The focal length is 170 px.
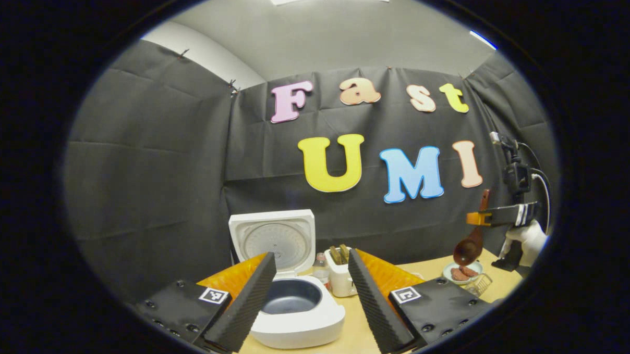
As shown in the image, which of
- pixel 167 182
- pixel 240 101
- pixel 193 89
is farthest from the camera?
pixel 240 101

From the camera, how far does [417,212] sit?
0.752 m

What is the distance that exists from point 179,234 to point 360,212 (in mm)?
955

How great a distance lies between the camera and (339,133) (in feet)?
2.911

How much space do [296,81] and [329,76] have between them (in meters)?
0.231

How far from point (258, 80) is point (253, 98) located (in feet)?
5.497

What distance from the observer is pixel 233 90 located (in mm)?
1086

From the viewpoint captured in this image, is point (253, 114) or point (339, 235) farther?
point (253, 114)

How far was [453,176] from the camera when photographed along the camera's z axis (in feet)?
2.321

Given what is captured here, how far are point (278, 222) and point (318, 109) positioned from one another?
0.782 meters

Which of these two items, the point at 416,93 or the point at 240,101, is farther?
the point at 240,101

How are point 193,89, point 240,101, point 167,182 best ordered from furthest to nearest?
point 240,101
point 193,89
point 167,182

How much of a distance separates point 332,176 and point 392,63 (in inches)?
91.54

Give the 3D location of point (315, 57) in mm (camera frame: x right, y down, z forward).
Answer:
(18, -1971, 1828)

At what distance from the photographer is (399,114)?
81.6cm

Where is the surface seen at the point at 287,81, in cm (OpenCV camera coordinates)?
(-19.0, -77.7, 99.8)

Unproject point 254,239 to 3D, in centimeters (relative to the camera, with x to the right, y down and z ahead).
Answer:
(-18.0, 21.2, 44.5)

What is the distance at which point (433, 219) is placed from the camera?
28.43 inches

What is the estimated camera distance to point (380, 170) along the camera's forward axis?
82.0 centimetres

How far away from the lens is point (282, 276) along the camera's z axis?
480 mm

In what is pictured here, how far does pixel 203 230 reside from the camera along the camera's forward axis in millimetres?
738

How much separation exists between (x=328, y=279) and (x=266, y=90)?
1.323m

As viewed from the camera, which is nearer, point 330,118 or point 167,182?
point 167,182
